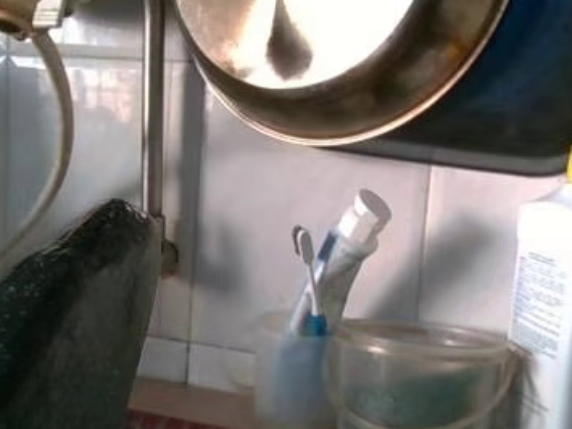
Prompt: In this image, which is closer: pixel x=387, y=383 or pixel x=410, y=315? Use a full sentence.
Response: Of the two, pixel x=387, y=383 and pixel x=410, y=315, the one nearest the camera is pixel x=387, y=383.

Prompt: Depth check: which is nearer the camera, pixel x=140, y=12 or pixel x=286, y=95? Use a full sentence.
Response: Of pixel x=286, y=95 and pixel x=140, y=12, the one nearer the lens is pixel x=286, y=95.

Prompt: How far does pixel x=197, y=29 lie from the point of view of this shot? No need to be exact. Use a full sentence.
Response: Pixel x=197, y=29 appears at a camera distance of 47 centimetres.

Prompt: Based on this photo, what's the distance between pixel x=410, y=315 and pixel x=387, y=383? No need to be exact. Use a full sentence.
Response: The straight-line distance between pixel x=410, y=315 and pixel x=387, y=383 is 12 centimetres.

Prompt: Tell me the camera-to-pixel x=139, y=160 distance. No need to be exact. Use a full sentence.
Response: Pixel x=139, y=160 appears at a camera distance of 55 centimetres.

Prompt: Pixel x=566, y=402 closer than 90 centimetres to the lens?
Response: Yes

